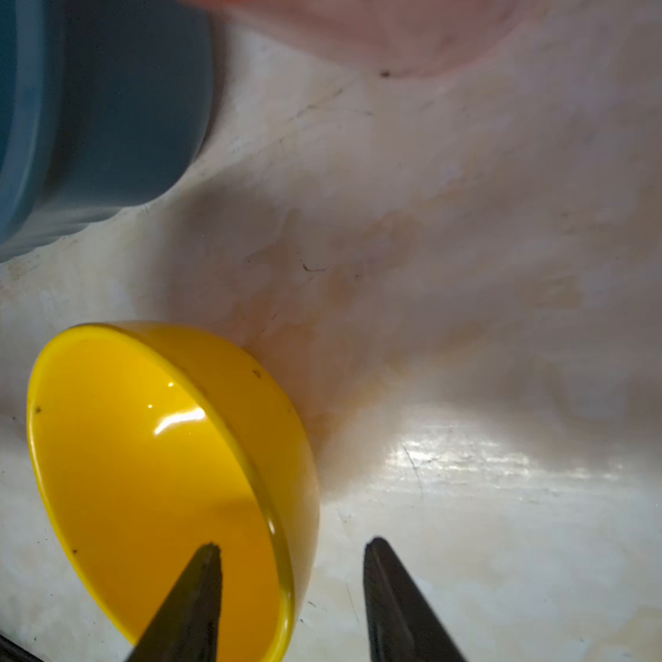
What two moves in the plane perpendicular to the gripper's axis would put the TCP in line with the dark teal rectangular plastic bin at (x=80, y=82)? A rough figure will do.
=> 4 cm to the left, then 9 cm up
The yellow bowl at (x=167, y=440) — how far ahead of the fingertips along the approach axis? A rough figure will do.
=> 7 cm
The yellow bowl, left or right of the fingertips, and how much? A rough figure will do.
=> 5 cm to the left
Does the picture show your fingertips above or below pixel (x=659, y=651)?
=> above
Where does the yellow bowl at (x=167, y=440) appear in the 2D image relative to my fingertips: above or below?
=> above
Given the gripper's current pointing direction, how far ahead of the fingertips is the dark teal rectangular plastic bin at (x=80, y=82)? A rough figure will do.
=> 4 cm
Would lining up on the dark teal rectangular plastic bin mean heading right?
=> no
